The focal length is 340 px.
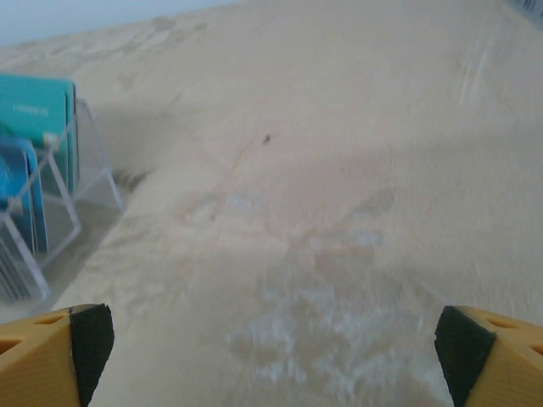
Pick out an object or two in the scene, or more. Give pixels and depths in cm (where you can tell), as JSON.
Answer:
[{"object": "credit cards", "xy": [32, 127], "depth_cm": 17.6}, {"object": "clear rack", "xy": [59, 212]}]

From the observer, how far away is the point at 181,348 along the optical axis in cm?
15.0

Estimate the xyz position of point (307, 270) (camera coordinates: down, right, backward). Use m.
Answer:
(0.034, 0.019, -0.164)

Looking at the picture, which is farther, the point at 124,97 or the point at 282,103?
the point at 124,97

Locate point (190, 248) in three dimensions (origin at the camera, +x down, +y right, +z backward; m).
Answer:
(0.026, -0.043, -0.183)

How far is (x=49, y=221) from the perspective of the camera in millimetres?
173

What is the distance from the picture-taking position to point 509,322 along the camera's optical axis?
79mm

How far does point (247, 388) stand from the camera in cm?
13.6

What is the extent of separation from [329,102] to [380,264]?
0.13m

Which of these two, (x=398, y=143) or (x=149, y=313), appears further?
(x=398, y=143)

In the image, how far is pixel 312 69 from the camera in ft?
0.90

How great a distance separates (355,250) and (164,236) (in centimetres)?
10.6

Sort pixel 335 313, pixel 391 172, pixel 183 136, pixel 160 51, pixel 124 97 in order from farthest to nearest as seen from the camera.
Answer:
pixel 160 51 → pixel 124 97 → pixel 183 136 → pixel 391 172 → pixel 335 313

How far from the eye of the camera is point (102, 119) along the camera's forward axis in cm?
27.7

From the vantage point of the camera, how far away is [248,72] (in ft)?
0.94

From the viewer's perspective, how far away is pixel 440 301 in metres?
0.14

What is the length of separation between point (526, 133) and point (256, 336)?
0.636ft

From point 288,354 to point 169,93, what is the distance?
0.23 m
